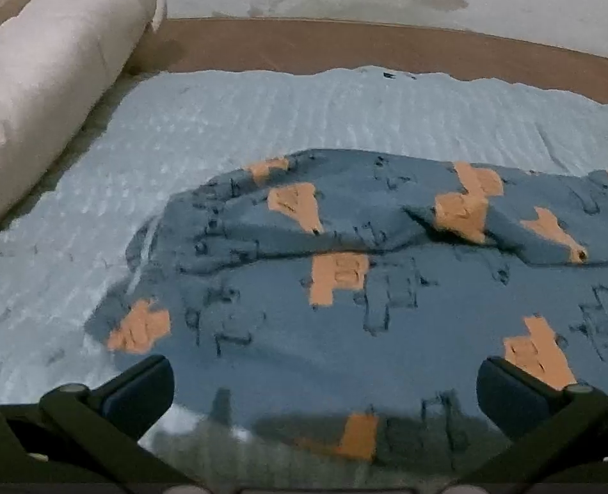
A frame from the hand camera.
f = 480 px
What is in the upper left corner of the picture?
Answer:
It is a long, rounded, pale object that looks like a bolster or padded roll.
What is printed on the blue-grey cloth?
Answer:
Orange shapes and dark line drawings
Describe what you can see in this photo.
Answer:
A blue-grey cloth with orange shapes and dark line drawings lies rumpled on a pale, textured padded surface. A rounded, pale bolster-like object is at the upper left, and brown and whitish surfaces are at the back. Two dark gripper fingers reach in from the bottom corners.
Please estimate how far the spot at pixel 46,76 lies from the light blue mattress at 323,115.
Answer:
360 mm.
